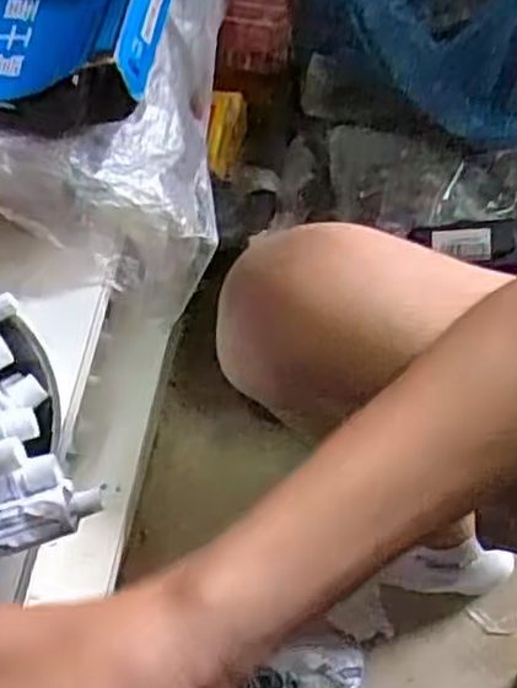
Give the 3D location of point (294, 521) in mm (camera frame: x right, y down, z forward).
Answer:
(12, 61, 275)

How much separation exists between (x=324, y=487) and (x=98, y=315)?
0.303 metres

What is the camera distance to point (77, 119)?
54.7 cm

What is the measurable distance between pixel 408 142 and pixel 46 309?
458 mm

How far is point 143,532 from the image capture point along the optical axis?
0.856 m

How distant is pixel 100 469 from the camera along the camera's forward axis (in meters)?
0.784

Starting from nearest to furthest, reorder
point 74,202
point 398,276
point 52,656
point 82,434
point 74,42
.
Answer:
point 52,656 < point 398,276 < point 74,202 < point 74,42 < point 82,434

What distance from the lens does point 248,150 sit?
2.922 ft

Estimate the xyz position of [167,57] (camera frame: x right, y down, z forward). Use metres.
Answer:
(-0.066, -0.207, 0.622)

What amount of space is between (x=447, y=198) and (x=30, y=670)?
2.232 ft

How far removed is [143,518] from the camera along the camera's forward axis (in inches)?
33.76

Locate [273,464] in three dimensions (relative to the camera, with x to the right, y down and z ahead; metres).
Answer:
(0.017, 0.138, 0.921)

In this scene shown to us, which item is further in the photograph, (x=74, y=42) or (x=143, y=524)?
(x=143, y=524)

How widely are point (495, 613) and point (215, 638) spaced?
0.606 metres

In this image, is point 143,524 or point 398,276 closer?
point 398,276

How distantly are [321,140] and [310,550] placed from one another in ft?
2.163

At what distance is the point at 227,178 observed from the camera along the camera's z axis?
2.731 feet

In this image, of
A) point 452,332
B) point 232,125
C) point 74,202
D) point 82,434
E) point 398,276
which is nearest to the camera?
point 452,332

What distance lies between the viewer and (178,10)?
0.639 metres

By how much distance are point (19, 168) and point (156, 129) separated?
10.8 centimetres

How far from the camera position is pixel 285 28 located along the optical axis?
90.4 cm

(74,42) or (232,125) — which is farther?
(232,125)

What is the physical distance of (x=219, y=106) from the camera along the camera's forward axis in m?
0.878
